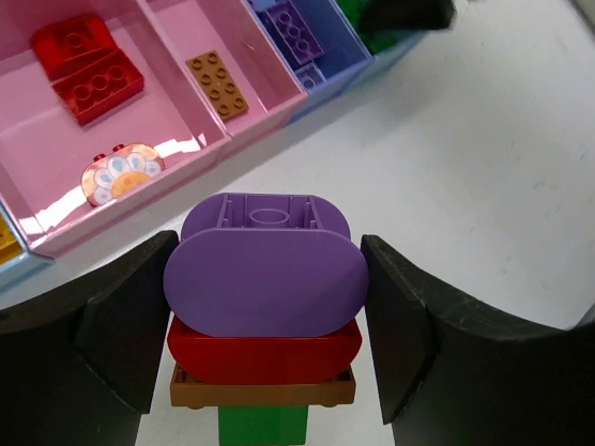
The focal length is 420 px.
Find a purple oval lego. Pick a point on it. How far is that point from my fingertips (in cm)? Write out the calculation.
Where the fingertips would meet: pixel (269, 243), depth ~ 14.9 cm
Purple oval lego: pixel (250, 282), depth ~ 12.6 cm
Ahead = object depth - fingertip depth = 12.6 - 14.9 = -2.3 cm
Right of the fingertips ~ -0.5 cm
Down from the fingertips ~ 0.9 cm
Straight-line distance = sqrt(ahead**2 + right**2 + down**2) = sqrt((-2.3)**2 + (-0.5)**2 + 0.9**2) = 2.5 cm
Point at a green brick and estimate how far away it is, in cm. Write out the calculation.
Pixel: (245, 427)
Edges: (218, 426), (306, 426)
Apparent size = 306 - 218 = 88 px
Real size ~ 3.2 cm
Distance from the camera = focal length * real size / apparent size = 420 * 3.2 / 88 = 15.3 cm
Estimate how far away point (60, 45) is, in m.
0.336
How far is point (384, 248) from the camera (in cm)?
12.6
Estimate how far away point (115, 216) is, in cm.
32.0
